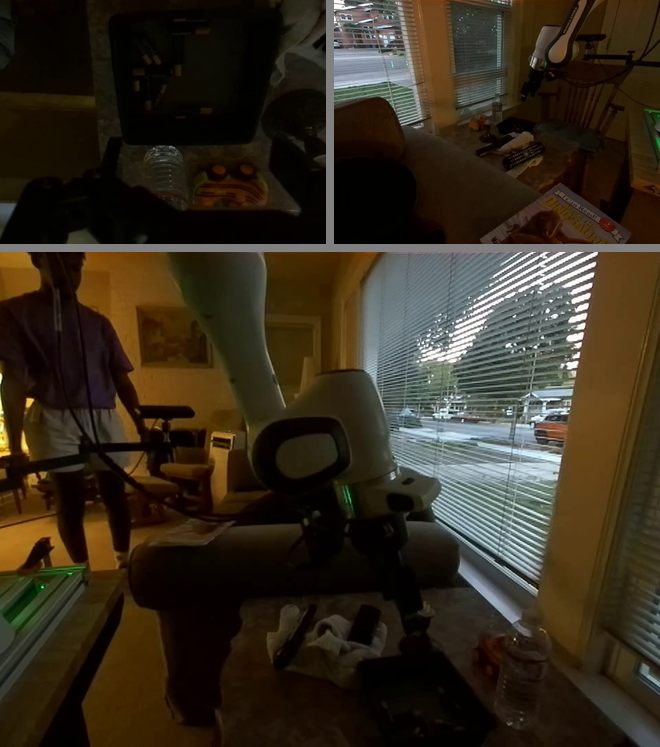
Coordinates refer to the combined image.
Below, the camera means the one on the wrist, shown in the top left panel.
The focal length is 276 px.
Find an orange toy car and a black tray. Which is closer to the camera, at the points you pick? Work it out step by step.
Orange toy car: at (231, 191), depth ≈ 42.3 cm
Black tray: at (191, 135), depth ≈ 36.6 cm
Comparison: 36.6 < 42.3
Closer: black tray
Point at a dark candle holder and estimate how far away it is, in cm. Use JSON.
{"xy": [298, 113], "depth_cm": 37.6}
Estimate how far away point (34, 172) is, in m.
0.727
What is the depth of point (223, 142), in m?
0.358
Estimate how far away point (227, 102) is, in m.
0.374
